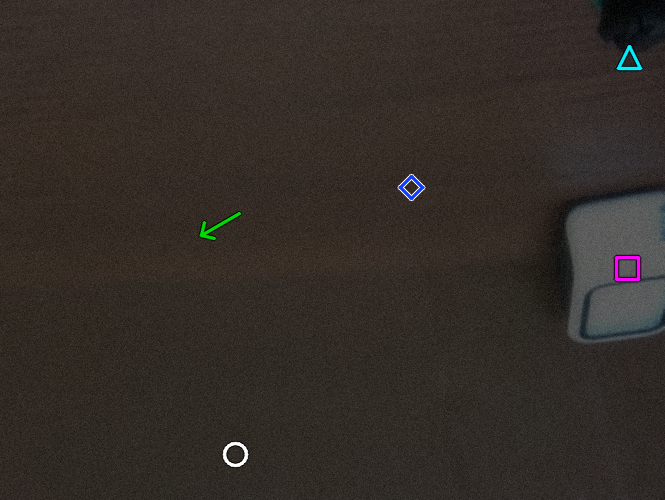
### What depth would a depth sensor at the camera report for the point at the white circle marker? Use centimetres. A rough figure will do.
Estimated at 56 cm.

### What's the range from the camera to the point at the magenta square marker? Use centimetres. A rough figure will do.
It's roughly 54 cm from the lens.

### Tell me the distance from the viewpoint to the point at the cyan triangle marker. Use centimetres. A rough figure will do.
It's 40 cm away.

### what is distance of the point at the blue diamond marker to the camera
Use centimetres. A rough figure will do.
About 51 cm from the camera.

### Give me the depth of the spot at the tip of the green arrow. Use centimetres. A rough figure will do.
It's about 54 cm away.

